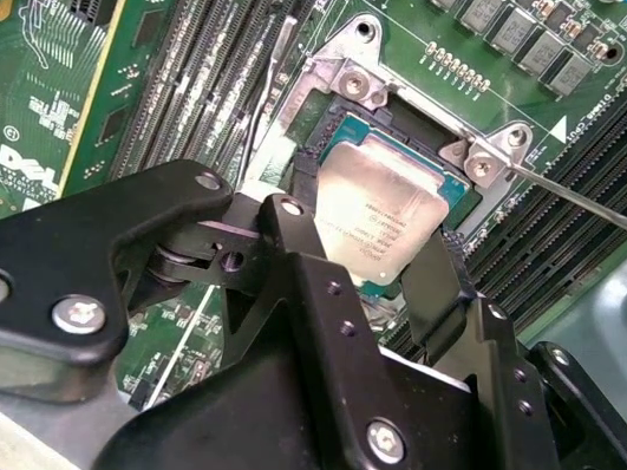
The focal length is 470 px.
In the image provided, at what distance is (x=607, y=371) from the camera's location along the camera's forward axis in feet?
0.483

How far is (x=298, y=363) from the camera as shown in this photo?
7.5cm

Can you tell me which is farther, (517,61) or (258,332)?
(517,61)

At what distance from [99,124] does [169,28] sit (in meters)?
0.034

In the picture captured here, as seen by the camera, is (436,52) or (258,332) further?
(436,52)

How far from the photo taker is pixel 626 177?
14.4 cm

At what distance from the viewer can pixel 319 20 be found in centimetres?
13.1

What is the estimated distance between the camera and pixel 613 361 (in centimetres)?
14.7

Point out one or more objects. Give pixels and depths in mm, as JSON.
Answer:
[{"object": "cpu", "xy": [379, 210], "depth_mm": 146}]

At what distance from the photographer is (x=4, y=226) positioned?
2.73 inches

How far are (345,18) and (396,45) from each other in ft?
0.052

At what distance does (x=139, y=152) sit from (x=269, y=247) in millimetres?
75

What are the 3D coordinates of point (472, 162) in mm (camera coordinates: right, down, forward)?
(48, -22, 140)

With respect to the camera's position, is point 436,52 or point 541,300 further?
point 541,300

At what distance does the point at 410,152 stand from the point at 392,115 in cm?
1.3

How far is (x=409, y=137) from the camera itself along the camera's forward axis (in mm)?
144

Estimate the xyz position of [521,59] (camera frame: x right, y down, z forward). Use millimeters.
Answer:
(57, -48, 128)

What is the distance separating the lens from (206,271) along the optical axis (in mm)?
104
